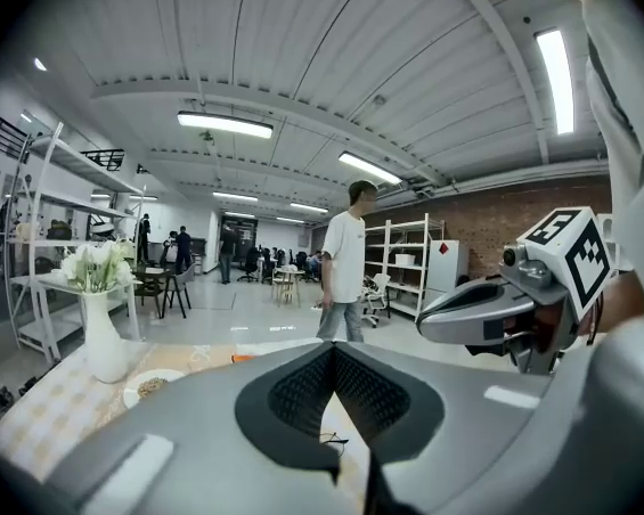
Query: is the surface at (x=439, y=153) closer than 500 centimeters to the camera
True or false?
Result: true
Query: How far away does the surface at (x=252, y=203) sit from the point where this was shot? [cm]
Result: ~545.1 centimeters
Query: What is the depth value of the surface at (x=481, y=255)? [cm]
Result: ~235.1 centimeters
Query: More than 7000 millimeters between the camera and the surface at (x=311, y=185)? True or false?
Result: false
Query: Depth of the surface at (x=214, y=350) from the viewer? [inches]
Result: ~17.3 inches
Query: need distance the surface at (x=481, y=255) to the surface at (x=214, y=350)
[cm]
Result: ~370.1 centimeters
